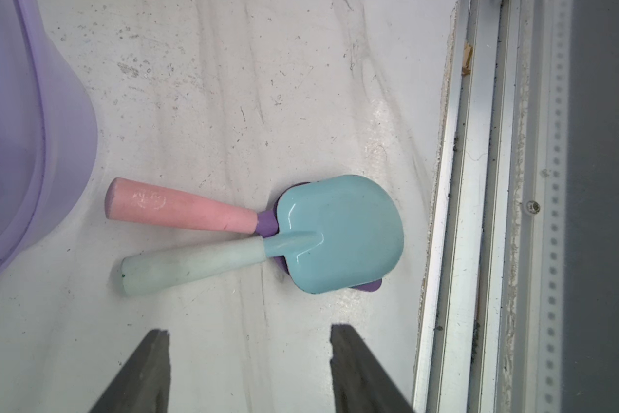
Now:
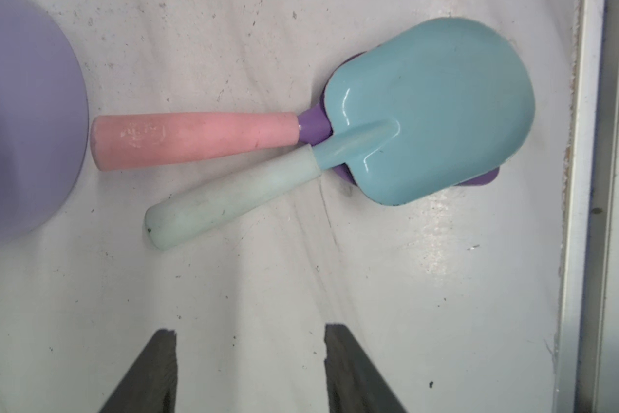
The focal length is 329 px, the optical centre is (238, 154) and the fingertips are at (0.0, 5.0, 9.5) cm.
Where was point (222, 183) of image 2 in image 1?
[191, 250]
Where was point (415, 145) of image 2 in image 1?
[331, 253]
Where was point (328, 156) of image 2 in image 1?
[273, 247]
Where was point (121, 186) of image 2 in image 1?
[101, 235]
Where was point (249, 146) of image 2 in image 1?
[220, 227]
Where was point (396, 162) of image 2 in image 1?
[317, 263]
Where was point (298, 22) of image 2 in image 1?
[268, 149]
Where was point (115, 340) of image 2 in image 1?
[51, 379]
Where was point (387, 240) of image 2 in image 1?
[303, 322]
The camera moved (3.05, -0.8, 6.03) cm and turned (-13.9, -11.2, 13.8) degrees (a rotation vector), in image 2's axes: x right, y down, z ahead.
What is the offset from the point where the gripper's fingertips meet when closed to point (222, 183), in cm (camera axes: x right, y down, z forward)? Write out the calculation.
Match in image 1: (191, 250)
Lens distortion: small
Corrected for the turn = (191, 250) rotated by (13.9, 11.2, -13.8) degrees = (270, 168)
Disparity in x = 270 - 222 = 48 px
Pixels from centre = 270 - 238 = 32 px
Depth = (focal length * move right - pixels from centre * move ahead) / disparity = (329 * 3.05 - 32 * 6.03) / 48 = (1003.45 - 192.96) / 48 = 810.49 / 48 = 16.9 cm
Right of the camera = (x - centre x) * depth / focal length = (222 - 238) * 16.9 / 329 = -0.8 cm
Down from the camera = (y - centre y) * depth / focal length = (183 - 154) * 16.9 / 329 = 1.5 cm
Offset = (right, down, depth) - fingertips = (-0.8, 1.5, 16.9) - (0.0, 5.0, 9.5) = (-0.8, -3.5, 7.4) cm
Is that point where the fingertips would close? no
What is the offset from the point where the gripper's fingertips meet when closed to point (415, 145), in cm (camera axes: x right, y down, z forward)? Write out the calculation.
Match in image 1: (331, 253)
Lens distortion: small
Corrected for the turn = (331, 253) rotated by (13.9, 11.2, -13.8) degrees = (413, 142)
Disparity in y = 142 - 145 = -3 px, too small to triangulate
Depth by eye ~ 15.5 cm
Right of the camera = (x - centre x) * depth / focal length = (415 - 238) * 15.5 / 329 = 8.3 cm
Down from the camera = (y - centre y) * depth / focal length = (145 - 154) * 15.5 / 329 = -0.4 cm
Offset = (right, down, depth) - fingertips = (8.3, -0.4, 15.5) - (0.0, 5.0, 9.5) = (8.3, -5.4, 6.0) cm
Is that point where the fingertips would close? no
